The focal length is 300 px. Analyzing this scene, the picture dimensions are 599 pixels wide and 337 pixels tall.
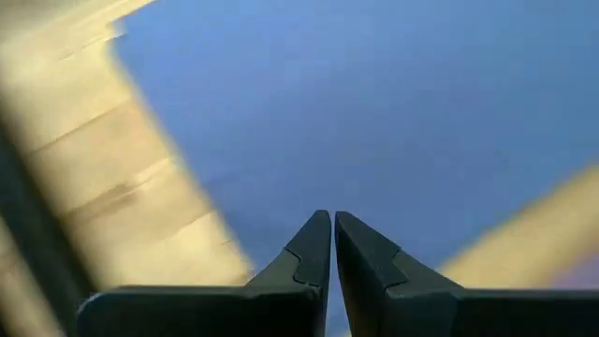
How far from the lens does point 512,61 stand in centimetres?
21.4

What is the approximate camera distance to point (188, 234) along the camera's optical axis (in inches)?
7.62

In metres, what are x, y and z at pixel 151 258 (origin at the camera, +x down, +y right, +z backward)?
(0.055, -0.096, -0.191)

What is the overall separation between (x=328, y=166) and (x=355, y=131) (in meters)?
0.029

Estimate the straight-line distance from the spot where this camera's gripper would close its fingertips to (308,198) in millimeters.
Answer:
89

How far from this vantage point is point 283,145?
199 millimetres

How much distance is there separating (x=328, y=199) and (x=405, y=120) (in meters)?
0.075

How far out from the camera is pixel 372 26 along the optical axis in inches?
8.17

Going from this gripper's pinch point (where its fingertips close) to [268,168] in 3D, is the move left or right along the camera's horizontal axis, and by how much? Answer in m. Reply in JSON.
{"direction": "left", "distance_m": 0.032}

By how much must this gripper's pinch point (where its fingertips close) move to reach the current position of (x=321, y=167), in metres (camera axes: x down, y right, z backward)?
(-0.022, 0.003, -0.090)

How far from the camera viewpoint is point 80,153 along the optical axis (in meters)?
0.191

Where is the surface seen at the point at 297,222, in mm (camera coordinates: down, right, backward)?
(33, -3, -197)

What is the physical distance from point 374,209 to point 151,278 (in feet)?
0.493

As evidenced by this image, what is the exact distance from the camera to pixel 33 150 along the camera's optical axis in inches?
7.44

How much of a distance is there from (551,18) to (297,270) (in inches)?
10.80

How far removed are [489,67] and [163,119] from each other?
22.7cm

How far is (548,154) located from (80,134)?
1.045ft

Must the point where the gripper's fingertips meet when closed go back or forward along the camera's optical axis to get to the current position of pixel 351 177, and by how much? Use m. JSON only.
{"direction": "forward", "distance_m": 0.092}

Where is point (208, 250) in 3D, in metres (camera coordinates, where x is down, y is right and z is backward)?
(0.050, -0.060, -0.194)

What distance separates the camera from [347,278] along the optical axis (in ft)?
0.272

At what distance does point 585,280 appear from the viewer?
21.0 cm

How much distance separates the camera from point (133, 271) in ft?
0.621
